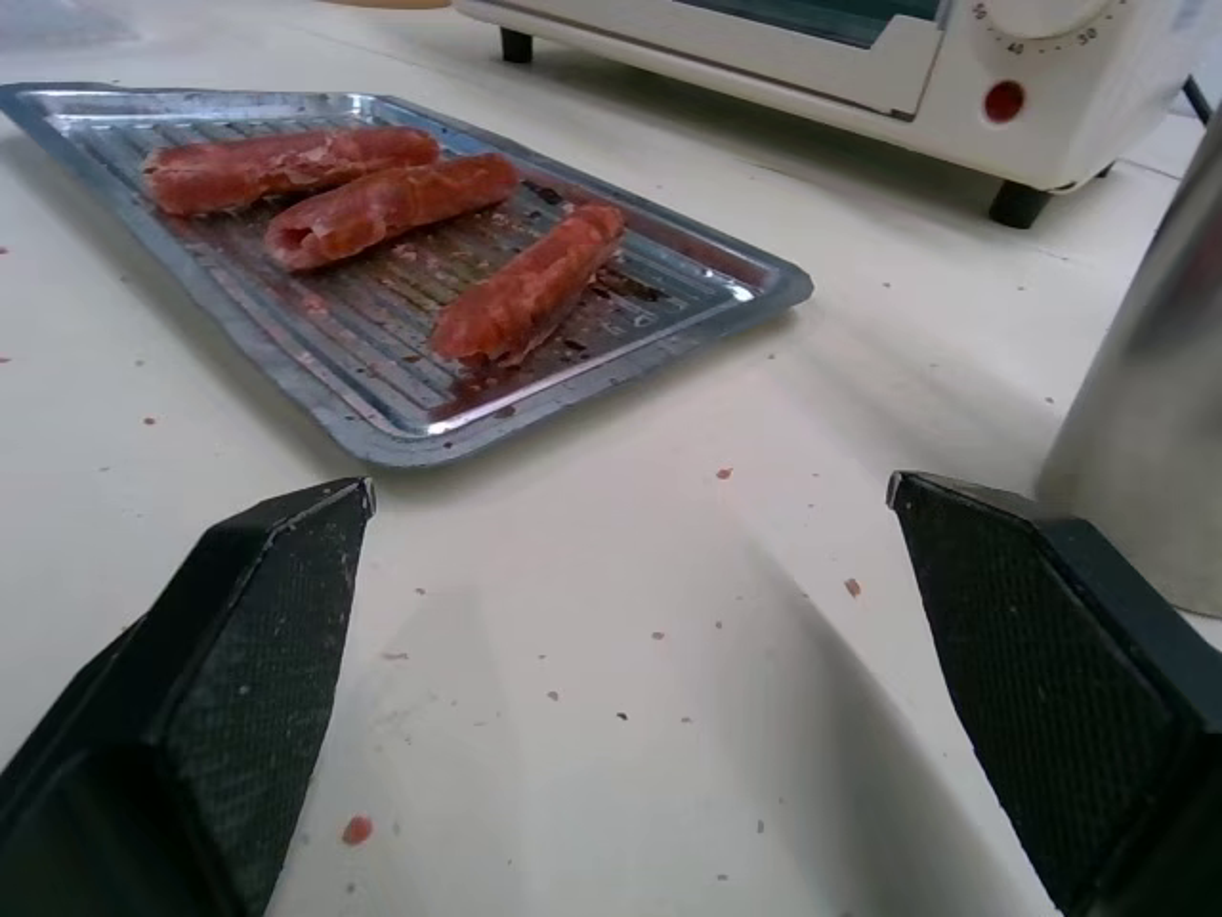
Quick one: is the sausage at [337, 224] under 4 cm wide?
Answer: Yes.
